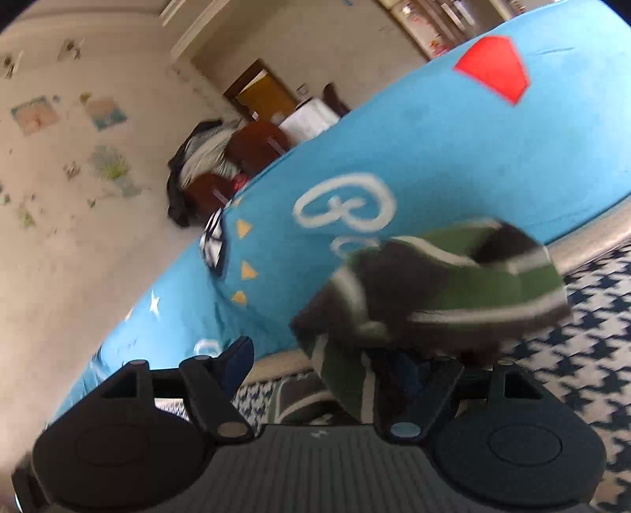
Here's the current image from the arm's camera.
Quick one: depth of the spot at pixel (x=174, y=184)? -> The depth is 150.6 centimeters.
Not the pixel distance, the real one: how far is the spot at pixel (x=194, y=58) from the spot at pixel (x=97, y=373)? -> My estimate is 379.9 centimeters.
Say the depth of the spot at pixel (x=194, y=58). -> 274.3 centimeters or so.
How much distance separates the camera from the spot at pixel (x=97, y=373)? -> 66.2 centimeters, roughly.
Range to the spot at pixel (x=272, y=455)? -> About 5.0 centimeters.
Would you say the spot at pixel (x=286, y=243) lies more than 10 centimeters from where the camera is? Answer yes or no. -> yes
